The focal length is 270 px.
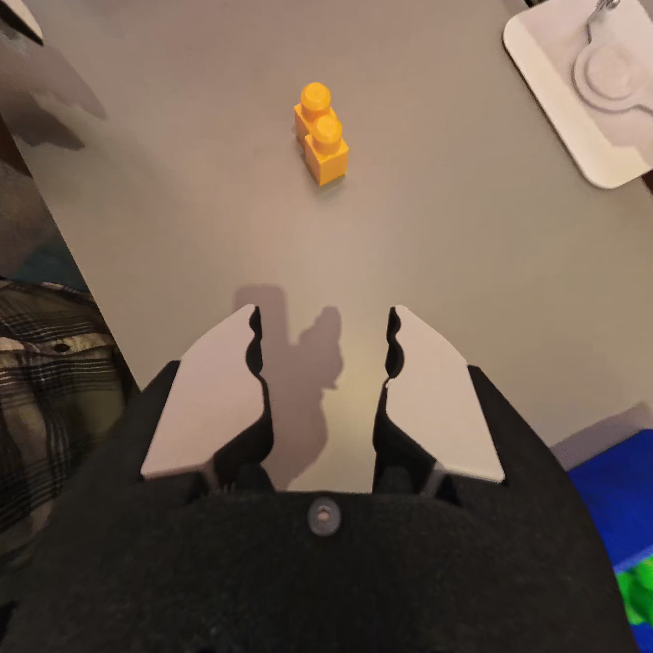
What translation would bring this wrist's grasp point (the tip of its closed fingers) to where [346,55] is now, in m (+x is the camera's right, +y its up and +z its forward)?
(0.022, 0.295, 0.164)

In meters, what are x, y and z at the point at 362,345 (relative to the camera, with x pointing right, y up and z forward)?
(0.037, -0.019, 0.281)

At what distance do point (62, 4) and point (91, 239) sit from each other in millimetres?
270

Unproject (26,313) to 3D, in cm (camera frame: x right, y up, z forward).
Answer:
(-34.2, 1.5, 31.2)

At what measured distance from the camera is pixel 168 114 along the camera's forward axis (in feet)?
0.97

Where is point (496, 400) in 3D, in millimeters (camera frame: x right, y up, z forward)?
(48, -21, 78)

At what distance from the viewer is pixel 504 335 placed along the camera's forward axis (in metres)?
0.28

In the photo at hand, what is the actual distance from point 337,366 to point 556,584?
9.27 inches

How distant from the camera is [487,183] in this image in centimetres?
29.9

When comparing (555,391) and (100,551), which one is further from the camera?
(555,391)

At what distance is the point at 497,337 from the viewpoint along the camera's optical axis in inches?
11.22

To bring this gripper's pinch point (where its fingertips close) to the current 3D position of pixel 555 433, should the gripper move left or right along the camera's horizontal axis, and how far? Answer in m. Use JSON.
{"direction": "right", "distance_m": 0.232}

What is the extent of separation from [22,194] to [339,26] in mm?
1379

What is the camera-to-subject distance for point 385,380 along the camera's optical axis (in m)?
0.28

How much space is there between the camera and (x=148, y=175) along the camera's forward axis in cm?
29.0

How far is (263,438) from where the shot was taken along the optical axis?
2.82 inches

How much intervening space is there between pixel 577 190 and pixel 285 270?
33.2 cm

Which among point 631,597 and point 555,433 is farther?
point 555,433

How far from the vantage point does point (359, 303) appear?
11.22 inches

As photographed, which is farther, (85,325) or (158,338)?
(85,325)

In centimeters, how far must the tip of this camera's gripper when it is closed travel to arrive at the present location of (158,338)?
21.6

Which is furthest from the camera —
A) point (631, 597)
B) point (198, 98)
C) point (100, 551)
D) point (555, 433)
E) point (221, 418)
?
point (198, 98)

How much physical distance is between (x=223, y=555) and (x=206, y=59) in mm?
436

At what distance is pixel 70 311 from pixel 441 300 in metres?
0.45

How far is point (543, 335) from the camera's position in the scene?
286 millimetres

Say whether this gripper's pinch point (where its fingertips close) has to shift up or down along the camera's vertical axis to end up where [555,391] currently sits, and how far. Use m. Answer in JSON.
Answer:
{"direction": "down", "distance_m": 0.076}

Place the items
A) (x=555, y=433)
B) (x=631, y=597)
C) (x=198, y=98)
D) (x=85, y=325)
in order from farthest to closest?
(x=85, y=325) → (x=198, y=98) → (x=555, y=433) → (x=631, y=597)
